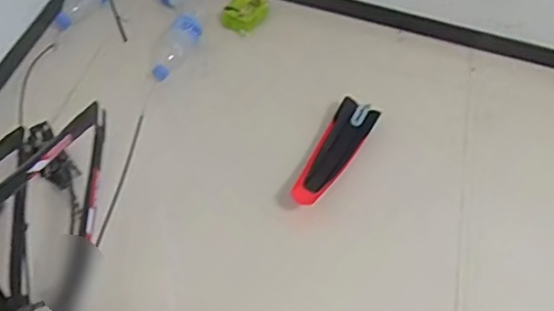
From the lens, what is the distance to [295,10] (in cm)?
124.1

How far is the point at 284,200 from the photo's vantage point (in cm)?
96.5

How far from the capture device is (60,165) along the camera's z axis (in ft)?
3.15

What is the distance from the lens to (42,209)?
0.96 metres

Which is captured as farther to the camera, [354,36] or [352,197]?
[354,36]

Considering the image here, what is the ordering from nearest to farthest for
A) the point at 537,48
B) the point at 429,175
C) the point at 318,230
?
the point at 318,230 → the point at 429,175 → the point at 537,48

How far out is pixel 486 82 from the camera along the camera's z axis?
3.966 feet

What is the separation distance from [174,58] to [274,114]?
23.9cm

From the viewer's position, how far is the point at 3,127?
1.05 metres

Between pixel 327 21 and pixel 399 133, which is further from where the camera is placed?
pixel 327 21

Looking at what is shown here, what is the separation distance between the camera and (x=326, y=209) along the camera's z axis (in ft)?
3.20

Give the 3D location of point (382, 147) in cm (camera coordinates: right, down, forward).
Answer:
(19.9, -1.5, 107.9)

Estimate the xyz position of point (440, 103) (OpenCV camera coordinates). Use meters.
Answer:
(0.330, -0.105, 1.160)

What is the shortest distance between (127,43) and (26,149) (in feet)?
1.26

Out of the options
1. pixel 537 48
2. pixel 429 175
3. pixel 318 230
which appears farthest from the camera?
pixel 537 48

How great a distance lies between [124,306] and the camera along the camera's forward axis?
97.9cm

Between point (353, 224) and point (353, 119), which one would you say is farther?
point (353, 119)

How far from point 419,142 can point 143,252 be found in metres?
0.56

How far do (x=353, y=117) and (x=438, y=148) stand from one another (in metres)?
0.18

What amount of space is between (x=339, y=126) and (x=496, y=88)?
36.8 cm

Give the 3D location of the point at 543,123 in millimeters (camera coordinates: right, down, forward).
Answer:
(624, -76, 1341)

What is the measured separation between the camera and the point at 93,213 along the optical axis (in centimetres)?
77.8

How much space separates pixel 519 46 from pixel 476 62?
0.09m
